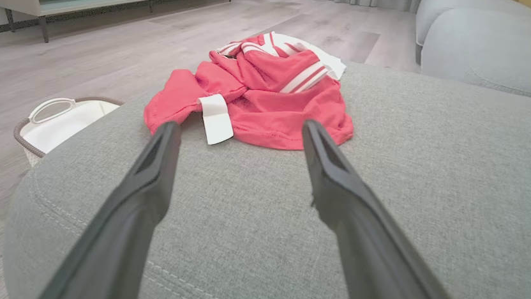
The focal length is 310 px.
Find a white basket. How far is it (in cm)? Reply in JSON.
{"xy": [42, 131], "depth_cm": 71.1}
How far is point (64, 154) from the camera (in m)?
0.293
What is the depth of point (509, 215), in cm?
22.1
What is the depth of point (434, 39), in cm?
122.6
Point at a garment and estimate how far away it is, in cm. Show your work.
Location: (269, 71)
Edge pixels: (170, 77), (343, 99)
Size in pixels = sqrt((343 - 170)^2 + (99 - 77)^2) = 174 px
Real size: about 19.0 cm
Depth = focal length * real size / size in pixels = 310 * 19.0 / 174 = 33.9 cm
